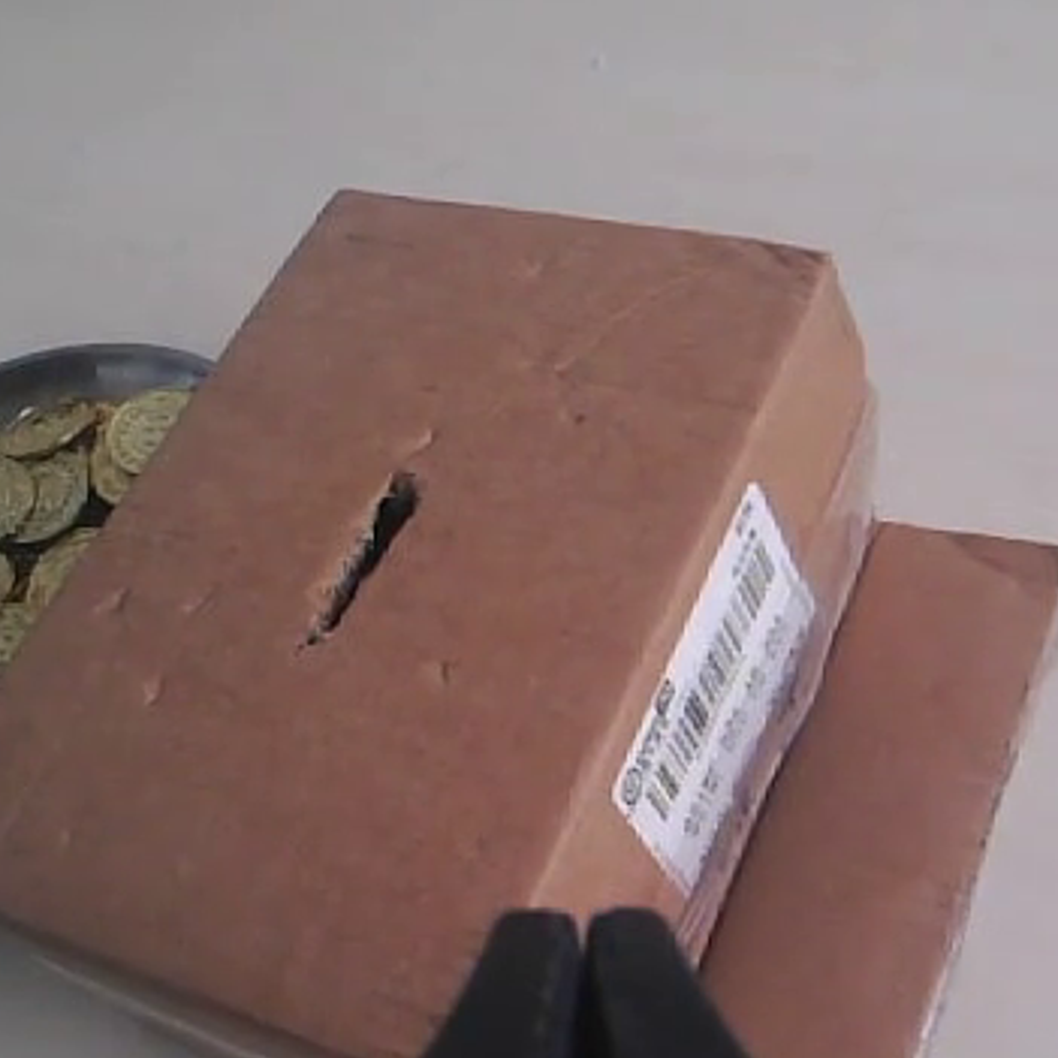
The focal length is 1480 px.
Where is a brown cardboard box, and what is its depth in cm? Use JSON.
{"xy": [260, 779], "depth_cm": 28.1}
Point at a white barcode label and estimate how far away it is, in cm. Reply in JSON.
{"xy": [743, 637], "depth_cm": 30.8}
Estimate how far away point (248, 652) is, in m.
0.299
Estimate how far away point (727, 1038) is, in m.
0.096
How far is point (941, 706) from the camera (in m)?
0.369
